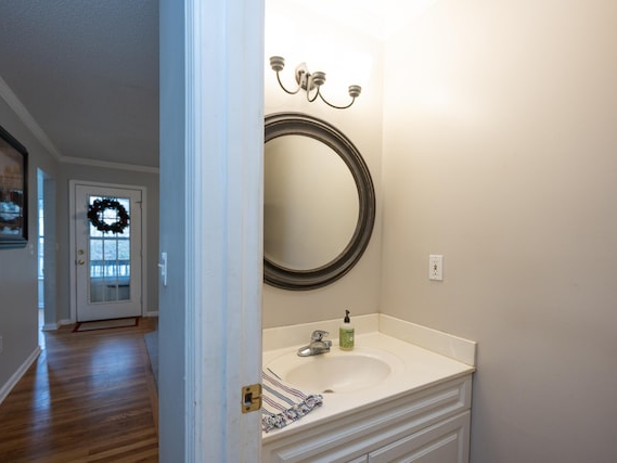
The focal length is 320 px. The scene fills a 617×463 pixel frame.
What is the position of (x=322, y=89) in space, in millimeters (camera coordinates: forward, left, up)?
(1444, -66, 640)

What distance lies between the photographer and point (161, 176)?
1.09 metres

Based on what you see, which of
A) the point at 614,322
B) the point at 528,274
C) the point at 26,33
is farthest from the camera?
the point at 26,33

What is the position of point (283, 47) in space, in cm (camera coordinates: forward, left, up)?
(133, 10, 76)

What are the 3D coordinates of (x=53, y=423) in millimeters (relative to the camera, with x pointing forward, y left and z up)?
(2117, 1639, -1237)

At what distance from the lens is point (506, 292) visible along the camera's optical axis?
3.66 feet

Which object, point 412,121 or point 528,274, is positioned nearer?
point 528,274

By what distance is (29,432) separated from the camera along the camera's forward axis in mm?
2031

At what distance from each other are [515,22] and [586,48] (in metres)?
0.28

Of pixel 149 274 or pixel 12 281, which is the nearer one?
pixel 12 281

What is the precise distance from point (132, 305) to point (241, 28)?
4977 mm

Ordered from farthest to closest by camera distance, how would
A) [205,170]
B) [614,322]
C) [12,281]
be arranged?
1. [12,281]
2. [614,322]
3. [205,170]

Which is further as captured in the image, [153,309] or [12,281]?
[153,309]

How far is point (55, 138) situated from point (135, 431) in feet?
9.96

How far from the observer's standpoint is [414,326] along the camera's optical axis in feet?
4.74

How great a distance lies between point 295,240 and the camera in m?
1.40

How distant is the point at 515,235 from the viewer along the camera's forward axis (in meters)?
1.09

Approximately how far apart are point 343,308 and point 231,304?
1033 millimetres

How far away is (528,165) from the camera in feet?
3.47

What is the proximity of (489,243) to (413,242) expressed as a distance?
0.35 meters

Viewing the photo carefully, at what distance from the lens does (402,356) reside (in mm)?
1319

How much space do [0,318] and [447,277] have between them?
3.04m

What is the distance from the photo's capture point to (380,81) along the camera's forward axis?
63.6 inches
